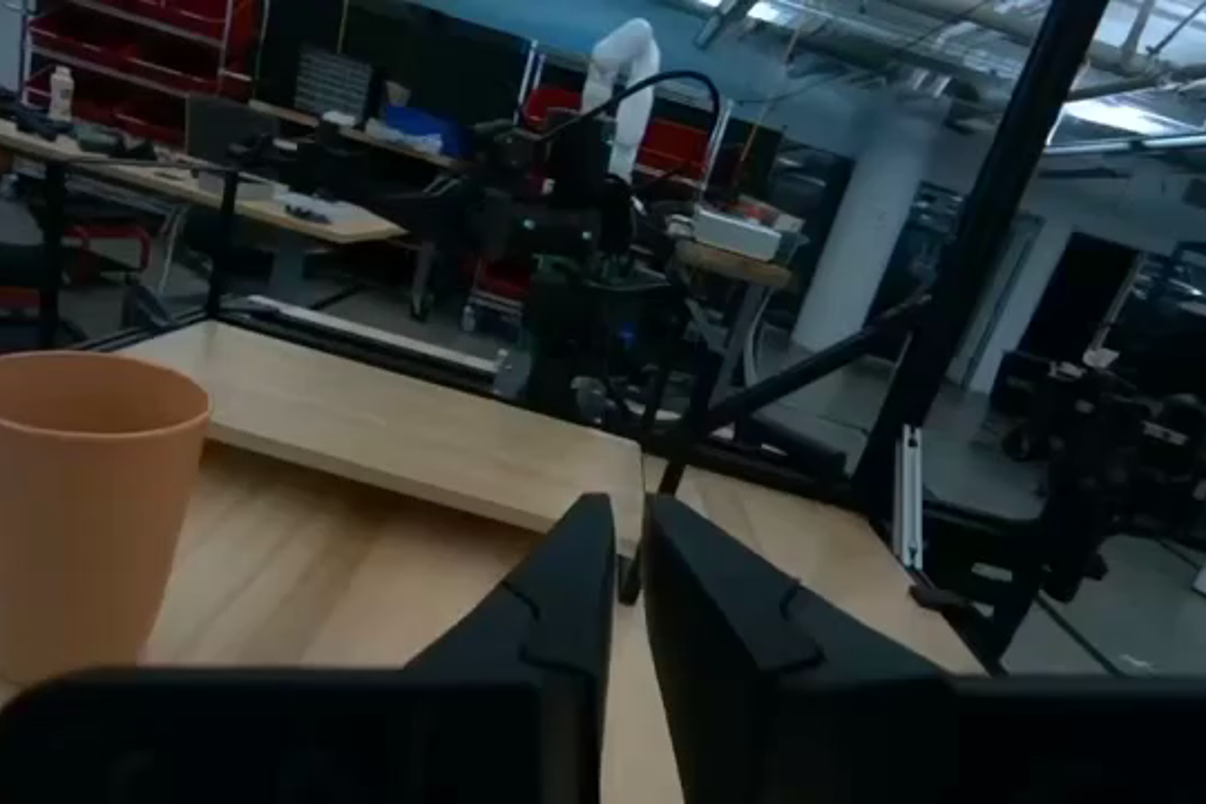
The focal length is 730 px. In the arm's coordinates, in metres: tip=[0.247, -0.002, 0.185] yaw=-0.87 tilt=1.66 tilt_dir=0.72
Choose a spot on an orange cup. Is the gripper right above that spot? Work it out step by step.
Orange cup: pixel (77, 514)
Spot straight below the gripper: below the image
Error right in the image ≈ -0.165 m
Error up in the image ≈ 0.142 m
Image right, in the arm's axes = (cos(yaw), sin(yaw)) = (cos(-0.87), sin(-0.87)) = (0.645, -0.764)
Image up, in the arm's axes = (-sin(yaw), cos(yaw)) = (0.764, 0.645)
Move = error right · image right + error up · image up = -0.165 · (0.645, -0.764) + 0.142 · (0.764, 0.645) = (0.002, 0.218) m
Goal = tip + move = (0.247, -0.002) + (0.002, 0.218) = (0.249, 0.216) m
Length of the move = √(0.002² + 0.218²) = 0.218 m
Lined up (within 0.02 m)? 0.218 ≥ 0.02, so no
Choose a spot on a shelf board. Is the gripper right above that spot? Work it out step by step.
Shelf board: pixel (412, 436)
Spot straight below the gripper: below the image
Error right in the image ≈ -0.090 m
Error up in the image ≈ 0.405 m
Image right, in the arm's axes = (cos(yaw), sin(yaw)) = (cos(-0.87), sin(-0.87)) = (0.645, -0.764)
Image up, in the arm's axes = (-sin(yaw), cos(yaw)) = (0.764, 0.645)
Move = error right · image right + error up · image up = -0.090 · (0.645, -0.764) + 0.405 · (0.764, 0.645) = (0.251, 0.330) m
Goal = tip + move = (0.247, -0.002) + (0.251, 0.330) = (0.498, 0.328) m
Length of the move = √(0.251² + 0.330²) = 0.415 m
Lined up (within 0.02 m)? 0.415 ≥ 0.02, so no
